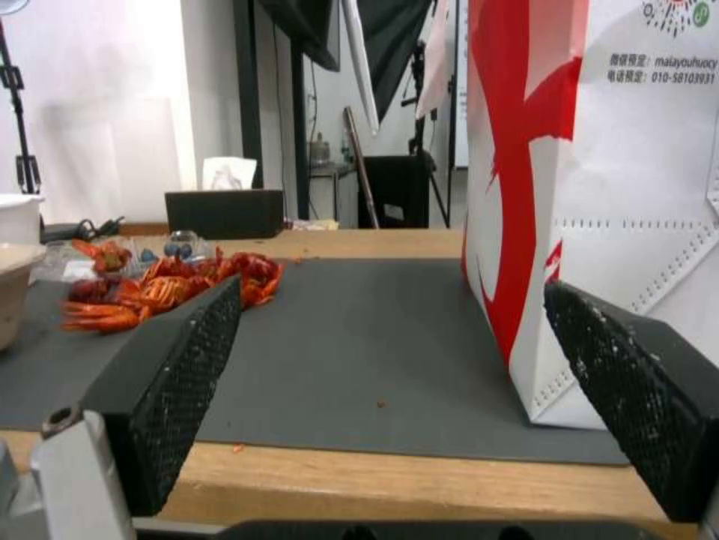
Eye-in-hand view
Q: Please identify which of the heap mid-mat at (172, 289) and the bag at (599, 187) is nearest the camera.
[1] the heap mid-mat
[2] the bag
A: [2] the bag
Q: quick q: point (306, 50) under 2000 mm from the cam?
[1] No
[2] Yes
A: [2] Yes
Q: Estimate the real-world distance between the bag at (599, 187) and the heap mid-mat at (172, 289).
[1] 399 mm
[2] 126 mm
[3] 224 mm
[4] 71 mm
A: [1] 399 mm
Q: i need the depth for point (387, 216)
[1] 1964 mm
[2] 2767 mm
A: [2] 2767 mm
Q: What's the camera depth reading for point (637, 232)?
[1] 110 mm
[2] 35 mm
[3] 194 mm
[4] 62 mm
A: [3] 194 mm
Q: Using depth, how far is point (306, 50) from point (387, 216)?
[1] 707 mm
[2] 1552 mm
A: [2] 1552 mm
